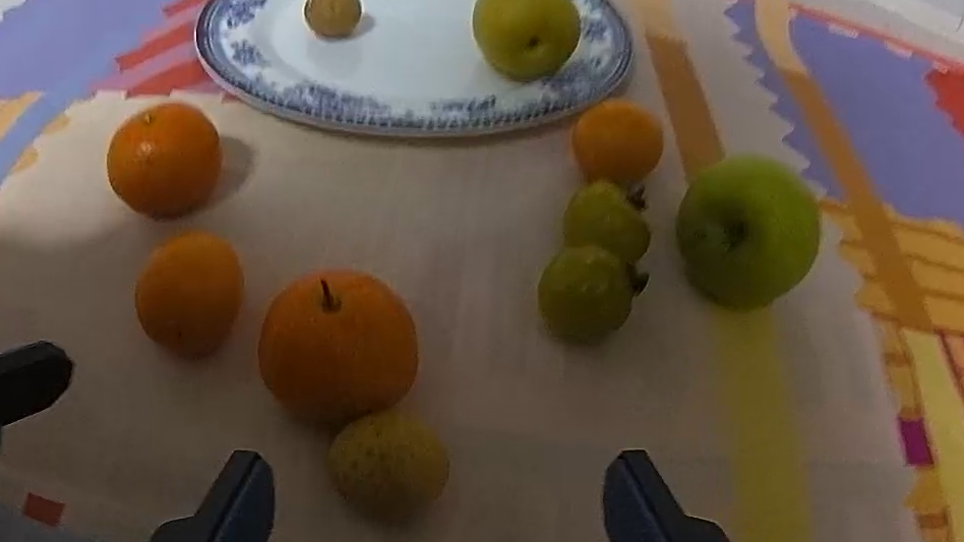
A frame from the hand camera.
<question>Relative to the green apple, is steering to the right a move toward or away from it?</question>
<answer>toward</answer>
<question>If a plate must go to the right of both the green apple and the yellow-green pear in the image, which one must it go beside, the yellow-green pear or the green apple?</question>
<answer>the green apple</answer>
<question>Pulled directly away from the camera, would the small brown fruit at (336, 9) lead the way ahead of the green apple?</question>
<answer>yes</answer>
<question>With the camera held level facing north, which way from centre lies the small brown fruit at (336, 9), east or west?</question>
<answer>west</answer>
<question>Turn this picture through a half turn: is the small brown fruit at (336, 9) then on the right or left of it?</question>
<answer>right</answer>
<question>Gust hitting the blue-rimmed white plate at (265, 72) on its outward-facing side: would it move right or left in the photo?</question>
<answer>right</answer>
